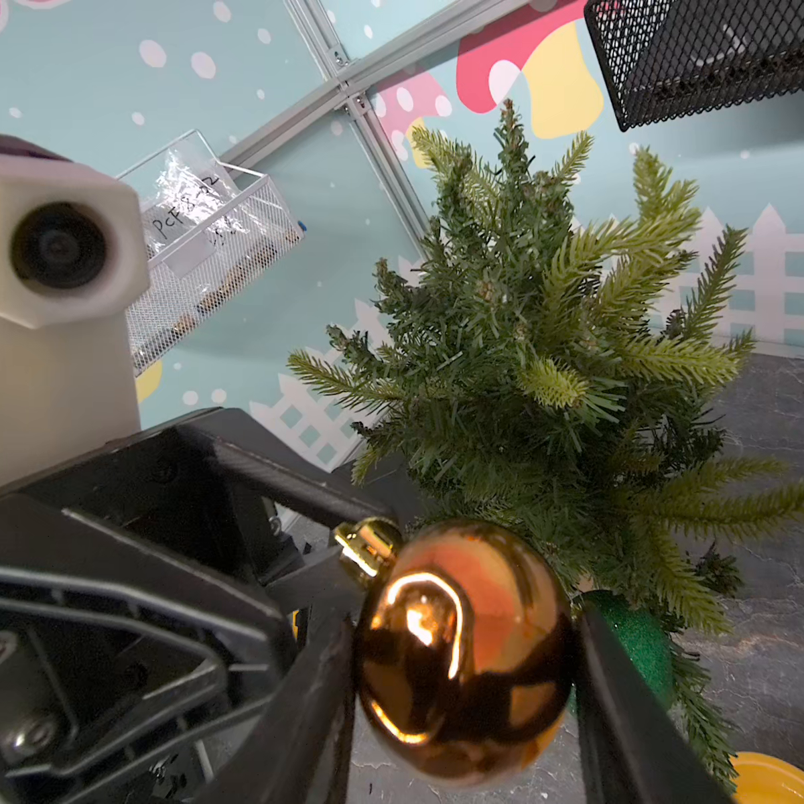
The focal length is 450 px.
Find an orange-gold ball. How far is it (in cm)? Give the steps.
Location: (463, 654)
Opposite edges: (356, 660), (572, 641)
Apparent size = sqrt((572 - 356)**2 + (660 - 641)**2) = 217 px
True size ~ 3.9 cm
Distance = focal length * true size / apparent size = 450 * 3.9 / 217 = 8.1 cm
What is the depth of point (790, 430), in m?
0.467
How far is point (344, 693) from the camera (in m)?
0.074
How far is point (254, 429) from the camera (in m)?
0.160
